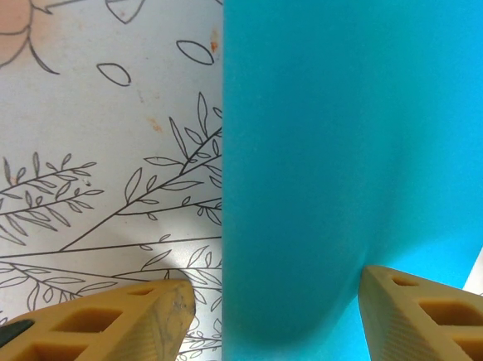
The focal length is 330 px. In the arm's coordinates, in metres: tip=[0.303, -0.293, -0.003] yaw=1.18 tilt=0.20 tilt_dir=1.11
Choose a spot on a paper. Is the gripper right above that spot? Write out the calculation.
Paper: pixel (111, 48)
Going straight down, the gripper lands at: (268, 283)
Offset right in the image ≈ -0.028 m
Offset up in the image ≈ 0.066 m
Image right, in the arm's axes = (cos(yaw), sin(yaw)) = (cos(1.18), sin(1.18)) = (0.381, 0.925)
Image up, in the arm's axes = (-sin(yaw), cos(yaw)) = (-0.925, 0.381)
Move = offset right × image right + offset up × image up = -0.028 × (0.381, 0.925) + 0.066 × (-0.925, 0.381) = (-0.072, -0.001) m
Goal = tip + move = (0.303, -0.293) + (-0.072, -0.001) = (0.231, -0.294) m
Distance to move = √((-0.072)² + (-0.001)²) = 0.072 m
Lined up (within 0.02 m)? 0.072 ≥ 0.02, so no
